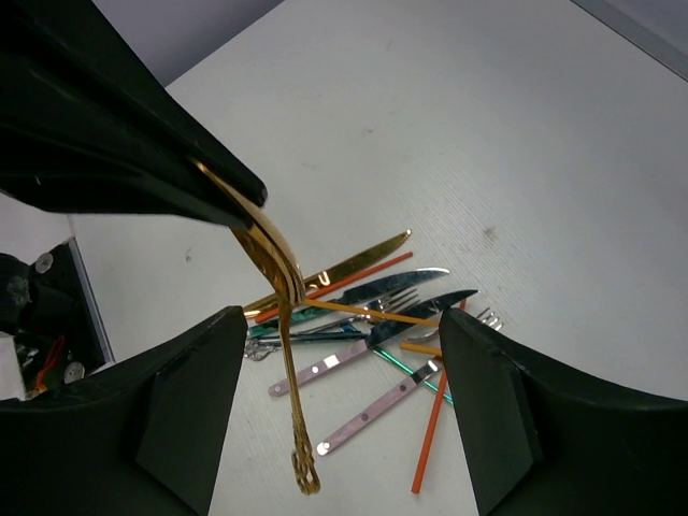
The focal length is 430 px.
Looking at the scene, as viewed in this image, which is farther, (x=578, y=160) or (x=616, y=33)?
(x=616, y=33)

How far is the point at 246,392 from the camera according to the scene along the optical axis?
0.450 metres

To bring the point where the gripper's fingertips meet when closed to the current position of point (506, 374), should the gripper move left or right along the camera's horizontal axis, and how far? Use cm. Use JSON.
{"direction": "right", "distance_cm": 3.3}

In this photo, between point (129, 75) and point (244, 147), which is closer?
point (129, 75)

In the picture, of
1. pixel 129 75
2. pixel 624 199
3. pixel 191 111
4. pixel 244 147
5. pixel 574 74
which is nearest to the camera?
pixel 129 75

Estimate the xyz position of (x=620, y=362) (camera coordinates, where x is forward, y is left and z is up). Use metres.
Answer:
(0.368, -0.246, -0.094)

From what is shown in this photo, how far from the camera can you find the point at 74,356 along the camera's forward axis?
51.6cm

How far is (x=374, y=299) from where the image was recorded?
0.445m

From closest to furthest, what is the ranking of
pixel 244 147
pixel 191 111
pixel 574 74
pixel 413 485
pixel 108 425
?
pixel 108 425
pixel 413 485
pixel 574 74
pixel 244 147
pixel 191 111

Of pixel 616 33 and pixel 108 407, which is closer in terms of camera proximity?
pixel 108 407

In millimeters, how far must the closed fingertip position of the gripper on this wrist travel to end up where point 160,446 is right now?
77

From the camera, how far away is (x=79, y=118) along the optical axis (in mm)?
105

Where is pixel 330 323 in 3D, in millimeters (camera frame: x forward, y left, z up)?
(446, 10, -70)

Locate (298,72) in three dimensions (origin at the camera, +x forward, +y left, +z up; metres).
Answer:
(0.578, 0.058, 0.252)

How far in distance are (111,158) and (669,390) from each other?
43.7 centimetres

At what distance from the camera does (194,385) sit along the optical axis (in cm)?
10.1

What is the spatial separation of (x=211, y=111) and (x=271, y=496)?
19.39 inches

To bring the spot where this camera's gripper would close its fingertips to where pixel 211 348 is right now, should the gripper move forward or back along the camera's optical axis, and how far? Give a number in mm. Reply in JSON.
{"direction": "back", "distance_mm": 36}

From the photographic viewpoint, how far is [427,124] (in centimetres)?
49.8

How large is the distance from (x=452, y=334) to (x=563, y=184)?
37.4 cm

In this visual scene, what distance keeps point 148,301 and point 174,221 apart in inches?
4.21

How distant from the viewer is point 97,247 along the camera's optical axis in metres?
0.572

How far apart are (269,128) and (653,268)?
45.7 cm

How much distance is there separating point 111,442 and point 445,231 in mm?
415

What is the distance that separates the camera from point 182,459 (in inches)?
3.66

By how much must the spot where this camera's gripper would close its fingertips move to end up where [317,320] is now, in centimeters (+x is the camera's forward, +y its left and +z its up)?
(30.6, 2.4, -4.8)

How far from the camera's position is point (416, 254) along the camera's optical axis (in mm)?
450
